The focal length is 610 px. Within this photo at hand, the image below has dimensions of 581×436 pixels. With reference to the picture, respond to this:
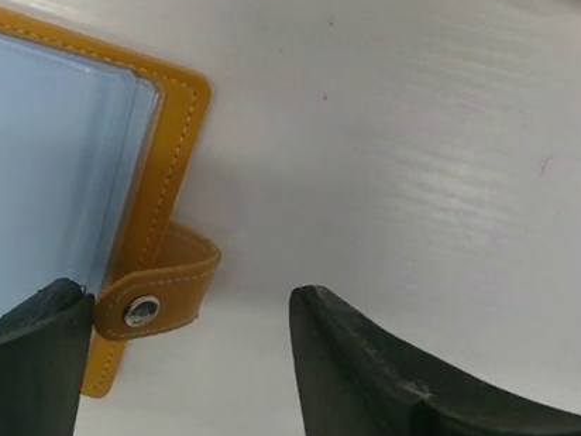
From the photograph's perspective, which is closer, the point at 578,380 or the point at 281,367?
the point at 281,367

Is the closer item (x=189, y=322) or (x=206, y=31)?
(x=206, y=31)

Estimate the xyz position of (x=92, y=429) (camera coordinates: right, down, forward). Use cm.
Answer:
(-6.5, 7.0, 19.3)

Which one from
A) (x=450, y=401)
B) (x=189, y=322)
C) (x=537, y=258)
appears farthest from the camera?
(x=537, y=258)

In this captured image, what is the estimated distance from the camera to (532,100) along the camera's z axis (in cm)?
17.3

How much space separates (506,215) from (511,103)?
33mm

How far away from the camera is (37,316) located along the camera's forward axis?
0.108 meters

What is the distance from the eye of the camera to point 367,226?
180mm

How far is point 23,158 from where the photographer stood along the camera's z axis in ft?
0.467

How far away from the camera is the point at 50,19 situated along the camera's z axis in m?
0.140

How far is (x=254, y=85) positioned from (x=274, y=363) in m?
0.088

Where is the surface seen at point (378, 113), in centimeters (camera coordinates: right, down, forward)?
(2.3, -2.8, 16.7)

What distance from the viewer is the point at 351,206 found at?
17.6 cm

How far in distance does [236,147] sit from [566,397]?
0.145 metres

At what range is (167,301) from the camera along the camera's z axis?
0.512ft

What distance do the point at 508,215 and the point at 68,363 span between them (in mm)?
130

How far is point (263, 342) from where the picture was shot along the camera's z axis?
190 mm

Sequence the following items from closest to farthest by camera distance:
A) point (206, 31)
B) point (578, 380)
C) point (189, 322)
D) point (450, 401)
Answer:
point (450, 401), point (206, 31), point (189, 322), point (578, 380)

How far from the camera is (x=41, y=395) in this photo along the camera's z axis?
0.101 meters

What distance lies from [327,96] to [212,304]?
6.9cm

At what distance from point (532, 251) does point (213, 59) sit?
0.111 meters

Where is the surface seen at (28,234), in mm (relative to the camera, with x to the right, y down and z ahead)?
(-68, 4, 150)

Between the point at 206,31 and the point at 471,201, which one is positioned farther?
the point at 471,201
